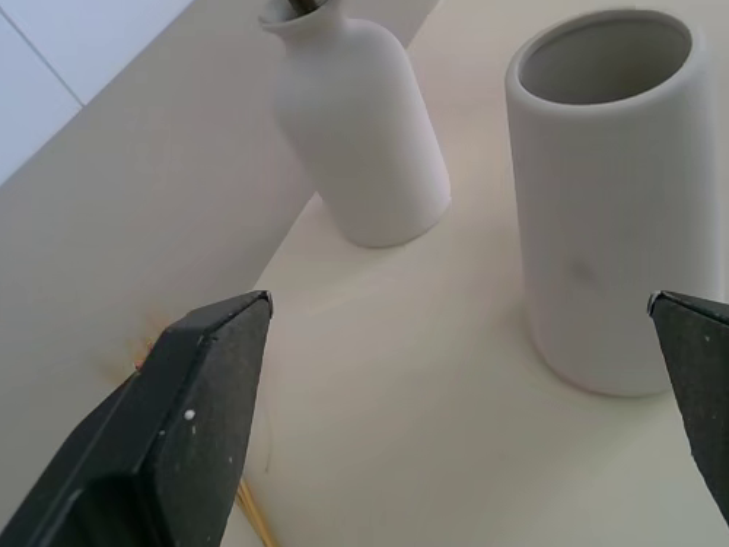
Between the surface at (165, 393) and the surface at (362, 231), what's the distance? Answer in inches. 11.1
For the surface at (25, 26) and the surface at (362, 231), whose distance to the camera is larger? surface at (25, 26)
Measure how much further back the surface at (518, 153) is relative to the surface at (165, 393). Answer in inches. 4.4
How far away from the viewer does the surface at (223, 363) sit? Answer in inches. 3.2
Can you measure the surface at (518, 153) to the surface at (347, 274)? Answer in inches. 7.3
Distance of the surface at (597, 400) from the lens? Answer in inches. 9.4
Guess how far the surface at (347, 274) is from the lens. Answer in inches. 13.8
